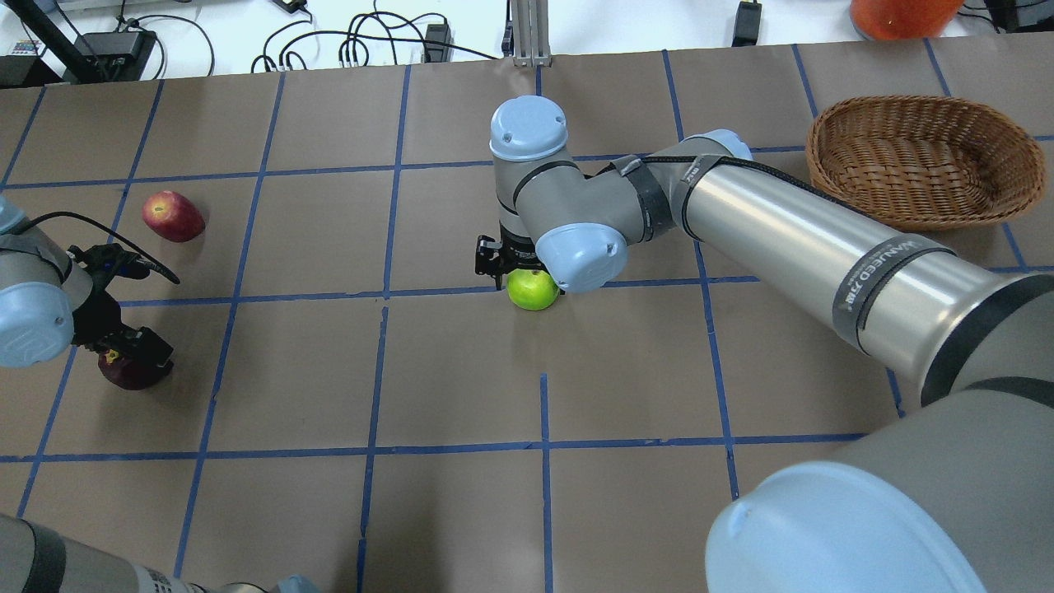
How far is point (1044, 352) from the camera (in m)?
0.25
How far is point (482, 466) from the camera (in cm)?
77.6
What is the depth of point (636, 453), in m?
0.77
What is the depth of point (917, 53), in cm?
103.5
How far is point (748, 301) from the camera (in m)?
0.86
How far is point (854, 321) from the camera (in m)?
0.35
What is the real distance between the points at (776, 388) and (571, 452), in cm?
30.1
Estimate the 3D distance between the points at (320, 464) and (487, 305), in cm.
32.2
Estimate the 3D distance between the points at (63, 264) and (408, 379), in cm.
42.9
